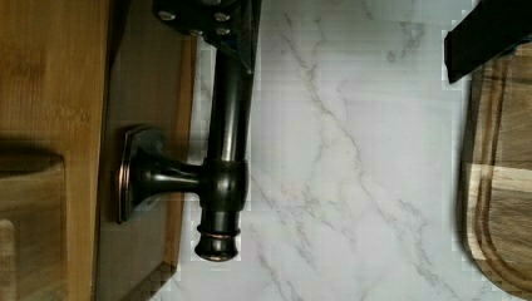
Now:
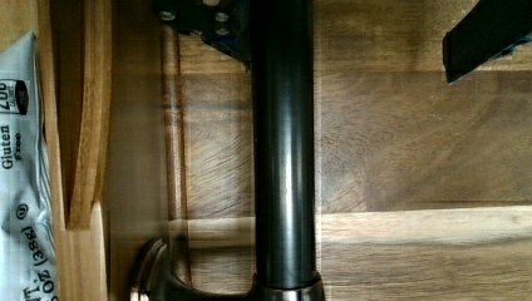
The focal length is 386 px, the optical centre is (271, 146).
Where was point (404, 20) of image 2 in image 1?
out of view
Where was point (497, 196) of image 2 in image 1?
out of view
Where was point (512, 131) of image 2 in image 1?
out of view
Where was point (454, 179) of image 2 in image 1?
out of view
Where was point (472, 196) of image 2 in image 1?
out of view
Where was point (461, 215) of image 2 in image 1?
out of view
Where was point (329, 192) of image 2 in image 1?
out of view
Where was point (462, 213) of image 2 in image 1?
out of view
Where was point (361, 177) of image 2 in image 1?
out of view
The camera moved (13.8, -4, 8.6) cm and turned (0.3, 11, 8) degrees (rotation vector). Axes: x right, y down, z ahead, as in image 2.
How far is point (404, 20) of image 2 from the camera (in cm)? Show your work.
In image 1: out of view, so can't triangulate
Depth by eye ≈ 19.8 cm
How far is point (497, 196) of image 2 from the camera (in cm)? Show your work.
In image 1: out of view, so can't triangulate
Depth by eye ≈ 21.0 cm
